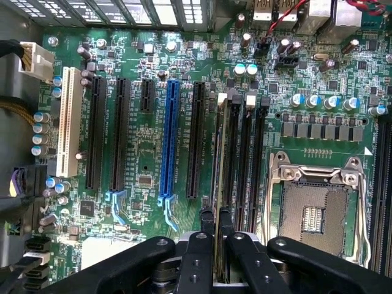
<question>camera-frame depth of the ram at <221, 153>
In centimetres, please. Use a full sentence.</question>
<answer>The photo places the ram at <221, 153> at a depth of 19.0cm.</answer>
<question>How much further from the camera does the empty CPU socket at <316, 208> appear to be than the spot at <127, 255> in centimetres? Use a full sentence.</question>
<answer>In this image, the empty CPU socket at <316, 208> is behind the spot at <127, 255> by roughly 9.6cm.</answer>
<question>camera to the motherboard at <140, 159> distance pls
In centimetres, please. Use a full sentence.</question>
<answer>The motherboard at <140, 159> lies at roughly 19.9cm from the camera.</answer>
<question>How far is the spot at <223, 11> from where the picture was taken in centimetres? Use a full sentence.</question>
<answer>Along the camera's viewing axis, the spot at <223, 11> is 18.9cm out.</answer>
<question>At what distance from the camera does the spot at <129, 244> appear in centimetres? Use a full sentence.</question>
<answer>From the viewpoint of this photo, the spot at <129, 244> is 19.7cm away.</answer>
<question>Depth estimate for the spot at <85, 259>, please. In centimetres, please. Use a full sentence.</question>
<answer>The camera is separated from the spot at <85, 259> by 19.2cm.</answer>
